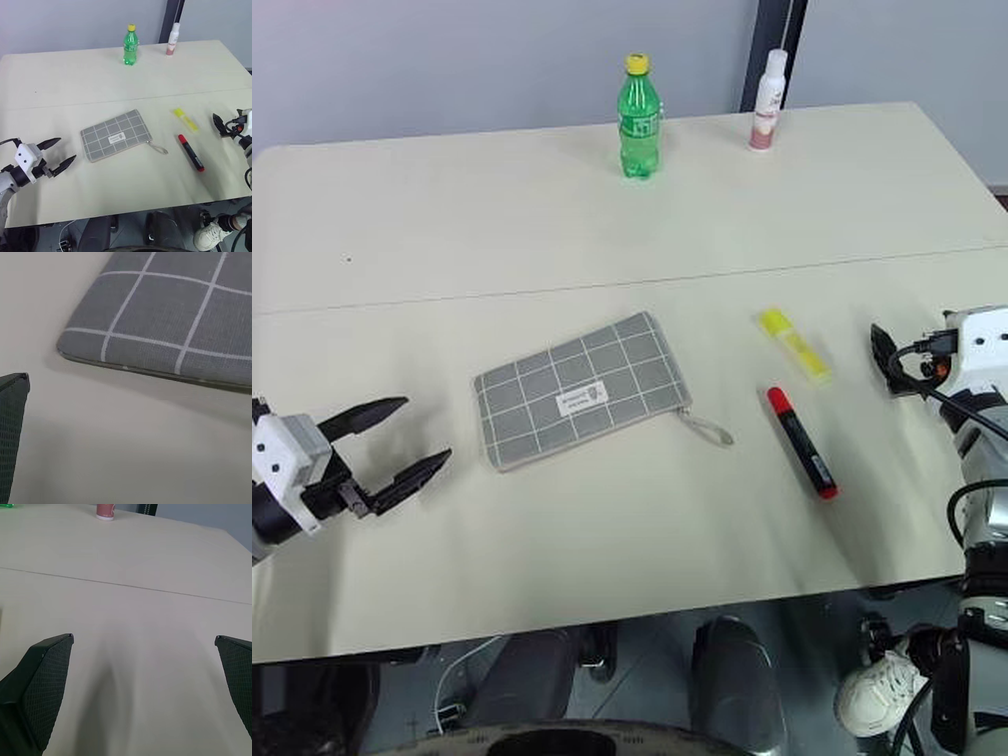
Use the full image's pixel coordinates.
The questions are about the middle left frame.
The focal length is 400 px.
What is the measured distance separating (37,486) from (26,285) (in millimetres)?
136

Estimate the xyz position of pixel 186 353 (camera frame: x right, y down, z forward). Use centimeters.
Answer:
(2.4, -1.0, 16.1)

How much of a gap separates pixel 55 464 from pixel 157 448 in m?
0.037

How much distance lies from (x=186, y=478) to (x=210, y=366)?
0.147ft

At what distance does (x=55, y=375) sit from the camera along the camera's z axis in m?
0.179

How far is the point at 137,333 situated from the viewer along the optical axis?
0.564ft

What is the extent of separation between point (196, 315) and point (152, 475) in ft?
0.236

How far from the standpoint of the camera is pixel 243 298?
6.93 inches

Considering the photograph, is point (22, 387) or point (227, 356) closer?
point (22, 387)

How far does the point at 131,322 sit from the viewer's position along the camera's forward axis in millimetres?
176

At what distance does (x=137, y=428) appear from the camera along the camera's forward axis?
0.152m

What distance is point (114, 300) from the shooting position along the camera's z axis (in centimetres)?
18.8

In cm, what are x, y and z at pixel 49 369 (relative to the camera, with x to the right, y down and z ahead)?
(-3.5, -0.4, 18.3)

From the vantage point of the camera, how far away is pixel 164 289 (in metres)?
0.186

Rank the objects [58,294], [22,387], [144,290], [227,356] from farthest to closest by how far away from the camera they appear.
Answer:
[58,294]
[144,290]
[227,356]
[22,387]

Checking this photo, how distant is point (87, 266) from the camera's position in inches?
9.40

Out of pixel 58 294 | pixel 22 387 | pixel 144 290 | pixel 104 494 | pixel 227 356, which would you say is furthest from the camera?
pixel 58 294

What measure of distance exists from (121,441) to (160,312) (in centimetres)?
6.2

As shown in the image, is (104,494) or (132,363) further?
(132,363)

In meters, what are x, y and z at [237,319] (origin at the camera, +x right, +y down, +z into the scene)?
(0.047, -0.025, 0.169)

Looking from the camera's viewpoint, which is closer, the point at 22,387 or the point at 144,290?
the point at 22,387

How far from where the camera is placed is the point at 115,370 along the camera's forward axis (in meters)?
0.176
